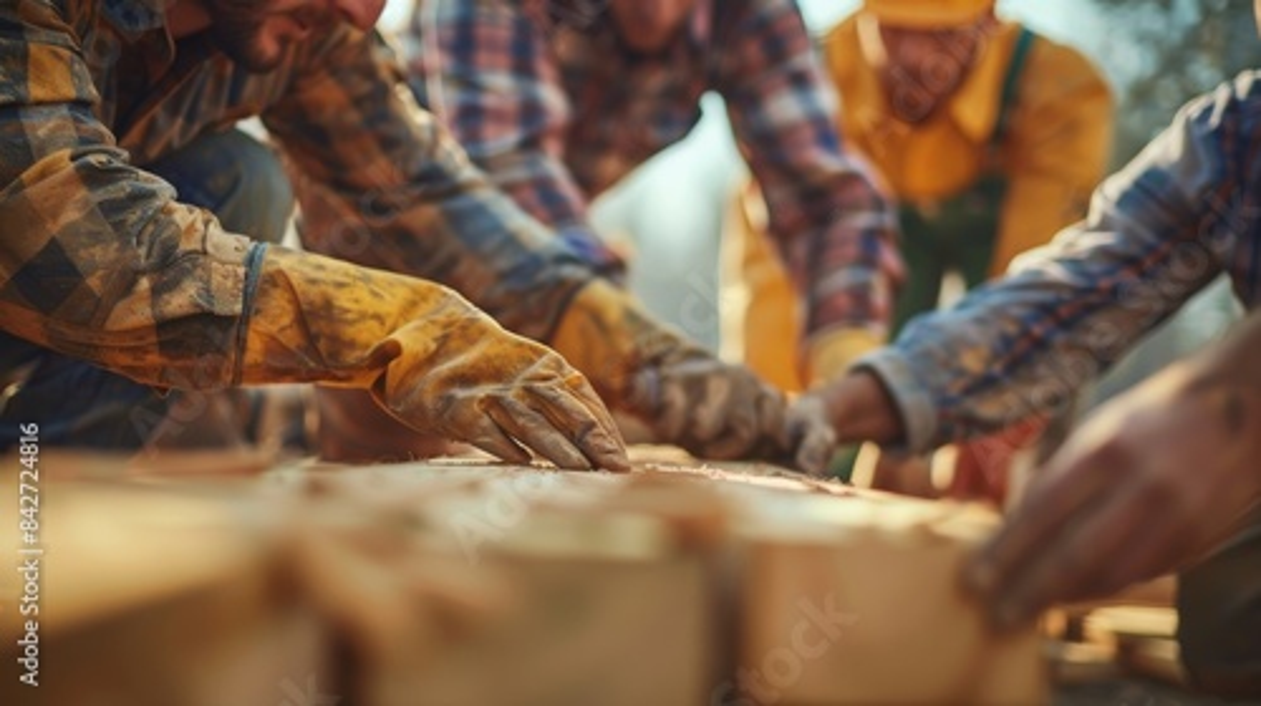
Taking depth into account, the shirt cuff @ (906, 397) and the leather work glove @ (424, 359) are 2.0 ft apart.
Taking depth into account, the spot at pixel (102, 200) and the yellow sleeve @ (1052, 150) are 4.9 ft apart.
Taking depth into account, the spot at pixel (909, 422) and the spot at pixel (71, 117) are 2.7 ft apart.
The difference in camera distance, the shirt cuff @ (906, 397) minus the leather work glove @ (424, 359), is 1.5 ft.
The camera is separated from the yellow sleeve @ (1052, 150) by 8.8 ft.
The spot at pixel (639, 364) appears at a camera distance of 6.1 ft.
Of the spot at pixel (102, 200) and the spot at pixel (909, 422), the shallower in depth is the spot at pixel (102, 200).
